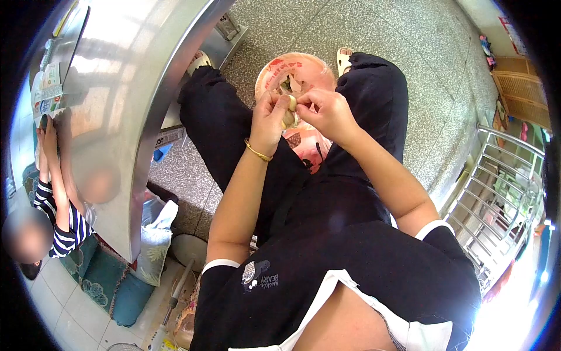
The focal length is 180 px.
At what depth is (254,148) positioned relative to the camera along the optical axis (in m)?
0.292

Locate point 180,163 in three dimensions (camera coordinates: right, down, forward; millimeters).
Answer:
(-558, -103, 852)

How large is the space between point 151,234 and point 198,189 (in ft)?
1.218

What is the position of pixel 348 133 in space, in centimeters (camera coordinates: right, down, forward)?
(10.1, -7.7, 26.5)

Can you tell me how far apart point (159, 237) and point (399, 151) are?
3.032 feet

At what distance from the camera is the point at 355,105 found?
40.0 centimetres

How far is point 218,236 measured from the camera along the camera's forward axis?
31.0 centimetres

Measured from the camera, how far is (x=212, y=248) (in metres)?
0.301

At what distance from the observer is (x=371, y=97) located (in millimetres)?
362

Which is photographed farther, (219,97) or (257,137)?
(219,97)

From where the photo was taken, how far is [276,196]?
37.8 centimetres

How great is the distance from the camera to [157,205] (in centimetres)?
67.7

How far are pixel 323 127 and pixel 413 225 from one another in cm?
22.1

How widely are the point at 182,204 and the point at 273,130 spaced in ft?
2.977

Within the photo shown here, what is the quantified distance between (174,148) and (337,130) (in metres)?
0.872

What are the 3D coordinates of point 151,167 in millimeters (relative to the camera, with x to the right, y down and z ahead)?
(-771, -88, 844)

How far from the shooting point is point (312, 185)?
383 millimetres

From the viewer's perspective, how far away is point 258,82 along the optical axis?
0.519m

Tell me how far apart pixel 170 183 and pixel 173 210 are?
0.721ft
